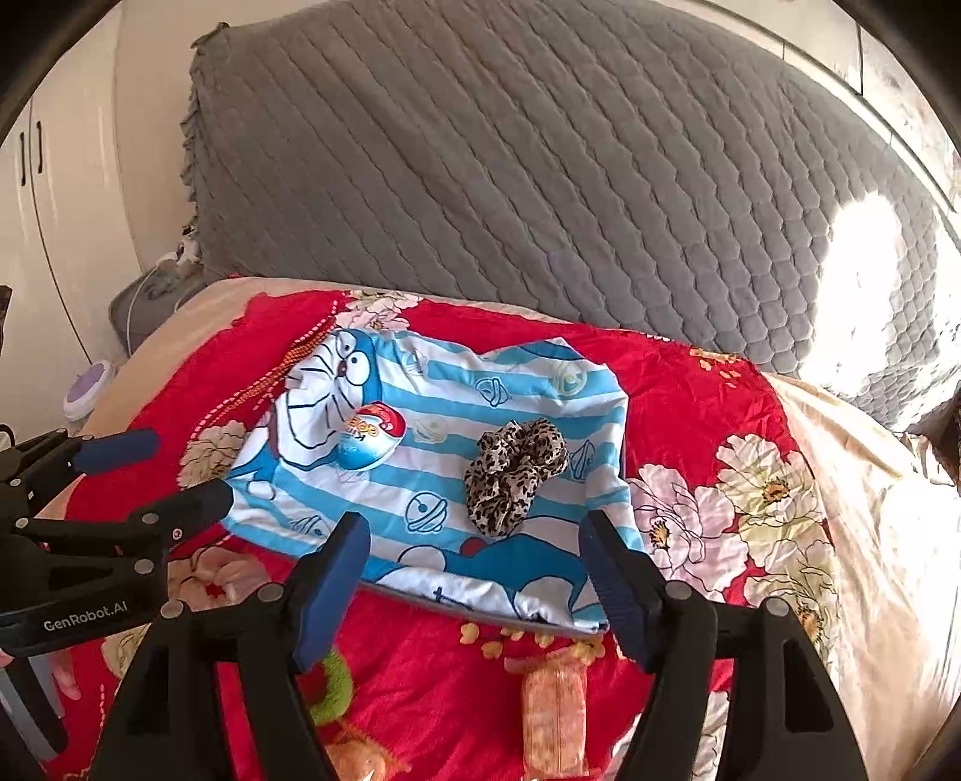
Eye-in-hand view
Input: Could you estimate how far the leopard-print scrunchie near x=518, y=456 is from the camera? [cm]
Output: 30.2 cm
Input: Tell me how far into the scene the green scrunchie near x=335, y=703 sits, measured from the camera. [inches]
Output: 6.8 in
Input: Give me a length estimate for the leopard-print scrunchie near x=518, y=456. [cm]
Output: 10.3 cm
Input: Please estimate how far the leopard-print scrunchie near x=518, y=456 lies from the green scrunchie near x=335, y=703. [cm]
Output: 23.6 cm
